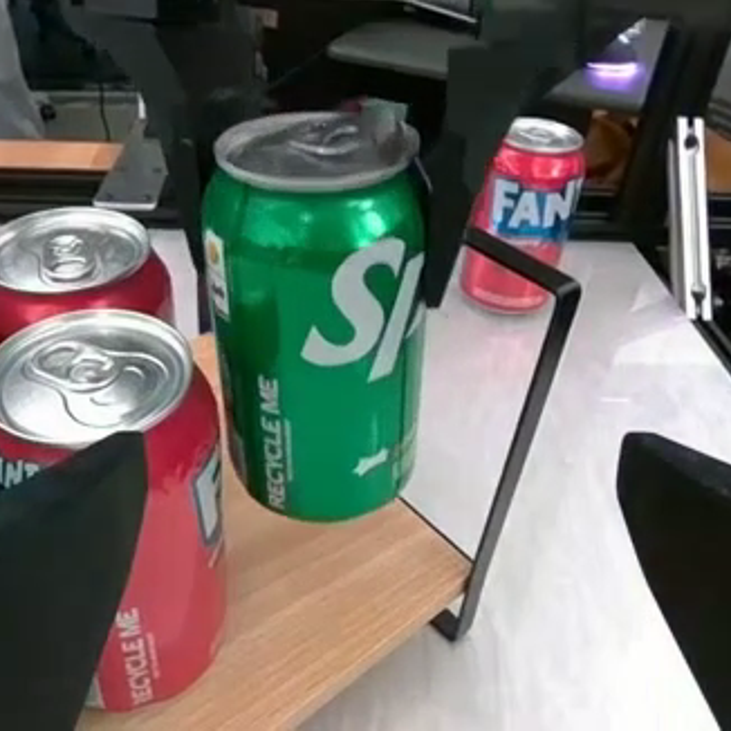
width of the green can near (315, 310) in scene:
6 cm.
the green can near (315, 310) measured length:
13 cm.
